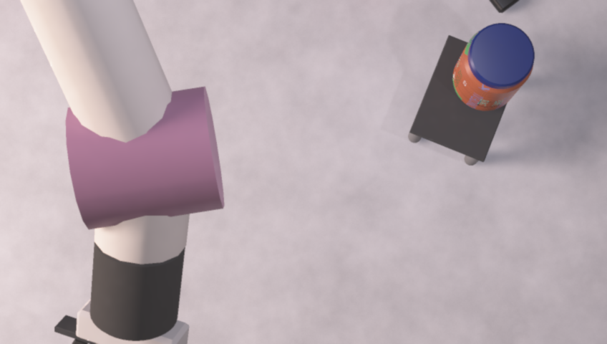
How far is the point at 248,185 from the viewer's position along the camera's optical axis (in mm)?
1271

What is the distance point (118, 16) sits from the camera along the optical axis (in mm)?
794

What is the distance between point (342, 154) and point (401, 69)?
113 mm

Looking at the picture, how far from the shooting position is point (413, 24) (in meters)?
1.295

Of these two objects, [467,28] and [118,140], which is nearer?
[118,140]

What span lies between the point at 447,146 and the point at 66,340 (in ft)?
1.474

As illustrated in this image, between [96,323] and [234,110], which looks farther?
[234,110]

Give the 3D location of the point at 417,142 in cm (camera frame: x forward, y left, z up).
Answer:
(127.6, -12.3, 3.2)

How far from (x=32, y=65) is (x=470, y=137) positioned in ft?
1.577

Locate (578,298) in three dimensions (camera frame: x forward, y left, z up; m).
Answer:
(1.254, -0.291, -0.134)

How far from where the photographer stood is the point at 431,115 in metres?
1.206

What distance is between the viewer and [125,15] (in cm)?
80.1

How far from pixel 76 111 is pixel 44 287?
0.480m

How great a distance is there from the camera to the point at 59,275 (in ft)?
4.131

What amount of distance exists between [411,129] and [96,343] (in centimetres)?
41.9

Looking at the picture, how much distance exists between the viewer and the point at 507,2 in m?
1.283

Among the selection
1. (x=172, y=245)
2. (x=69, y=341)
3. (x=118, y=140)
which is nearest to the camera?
(x=118, y=140)

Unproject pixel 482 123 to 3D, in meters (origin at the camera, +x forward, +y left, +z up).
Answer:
(1.205, -0.182, 0.049)

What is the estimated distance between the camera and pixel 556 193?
1.269 meters

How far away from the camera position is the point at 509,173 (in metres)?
1.272

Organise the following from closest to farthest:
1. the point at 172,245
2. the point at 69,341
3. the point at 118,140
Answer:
the point at 118,140
the point at 172,245
the point at 69,341

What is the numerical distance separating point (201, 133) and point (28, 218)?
19.94 inches
